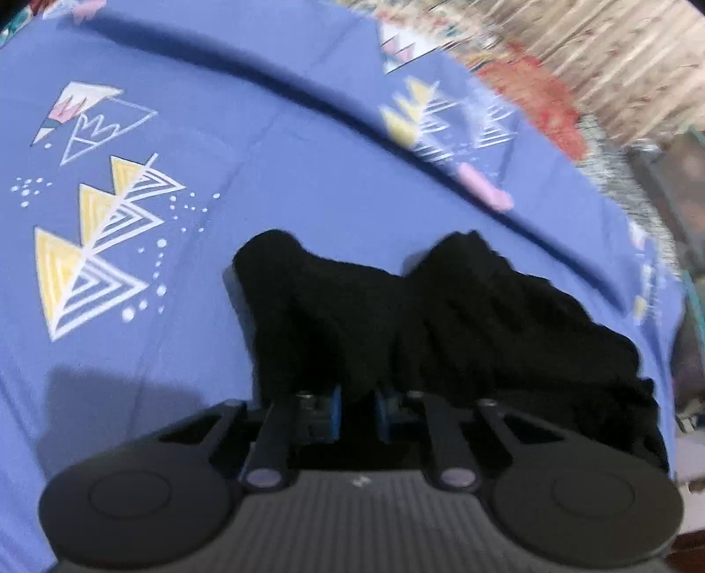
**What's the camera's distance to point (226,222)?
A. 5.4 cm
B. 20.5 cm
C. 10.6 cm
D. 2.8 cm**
B

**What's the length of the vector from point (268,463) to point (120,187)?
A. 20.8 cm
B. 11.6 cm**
A

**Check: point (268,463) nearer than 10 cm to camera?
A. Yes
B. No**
A

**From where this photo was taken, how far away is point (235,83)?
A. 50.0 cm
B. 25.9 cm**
B

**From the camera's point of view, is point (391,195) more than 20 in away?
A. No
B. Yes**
A

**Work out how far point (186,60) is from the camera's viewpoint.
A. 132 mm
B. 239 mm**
B

